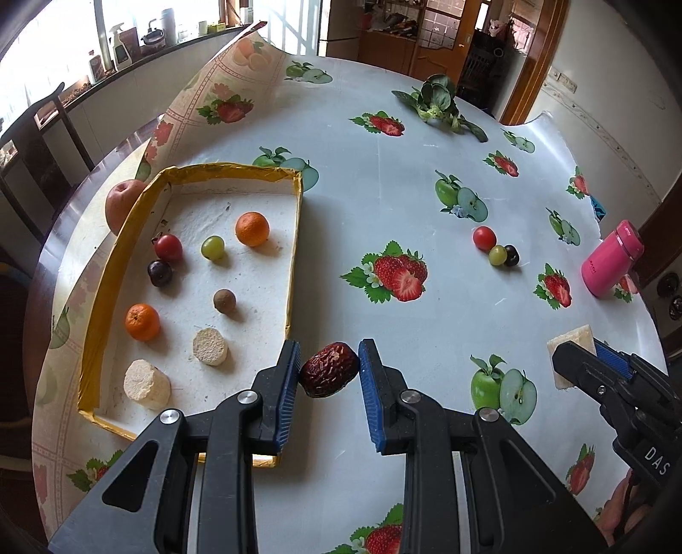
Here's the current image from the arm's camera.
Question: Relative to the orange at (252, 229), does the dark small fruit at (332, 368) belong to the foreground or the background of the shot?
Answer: the foreground

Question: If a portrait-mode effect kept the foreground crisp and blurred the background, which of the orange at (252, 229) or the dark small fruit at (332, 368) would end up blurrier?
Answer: the orange

